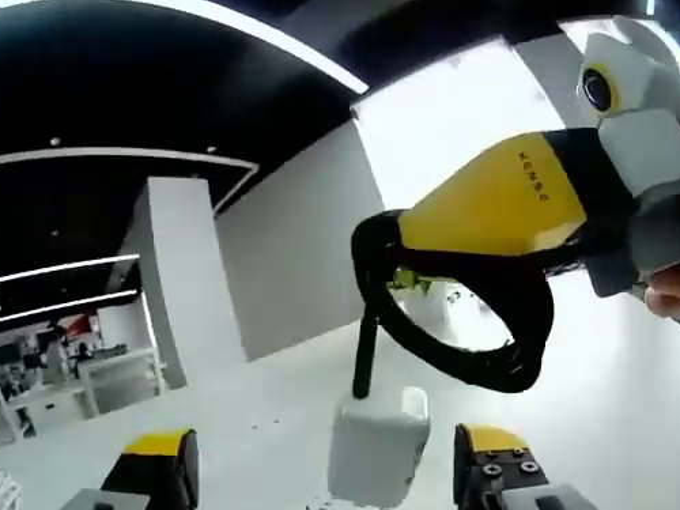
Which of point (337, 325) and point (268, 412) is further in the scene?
point (337, 325)

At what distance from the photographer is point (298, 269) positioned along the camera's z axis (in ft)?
9.501

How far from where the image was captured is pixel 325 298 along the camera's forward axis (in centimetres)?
272.1

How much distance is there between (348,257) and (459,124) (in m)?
1.513

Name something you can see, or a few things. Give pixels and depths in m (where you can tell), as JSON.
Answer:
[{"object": "charger", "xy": [378, 445], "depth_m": 0.091}, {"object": "desk", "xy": [633, 419]}]

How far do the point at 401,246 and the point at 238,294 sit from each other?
11.852ft

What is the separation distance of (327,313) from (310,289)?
11.64 inches

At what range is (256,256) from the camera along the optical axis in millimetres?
3233

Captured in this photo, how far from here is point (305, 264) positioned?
284.1 cm

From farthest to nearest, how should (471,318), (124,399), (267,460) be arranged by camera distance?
(124,399) → (471,318) → (267,460)

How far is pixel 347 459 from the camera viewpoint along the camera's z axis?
0.093 m

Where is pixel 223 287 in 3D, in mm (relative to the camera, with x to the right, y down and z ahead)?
(-1208, 319, 2811)

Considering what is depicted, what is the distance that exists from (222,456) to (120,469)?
28.8 cm

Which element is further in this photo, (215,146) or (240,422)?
(215,146)

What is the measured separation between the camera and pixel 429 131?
2.145m

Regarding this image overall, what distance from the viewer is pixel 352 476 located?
9.2 centimetres

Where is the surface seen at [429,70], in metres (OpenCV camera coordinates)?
(0.802, -1.661, 2.079)

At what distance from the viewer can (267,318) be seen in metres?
3.174
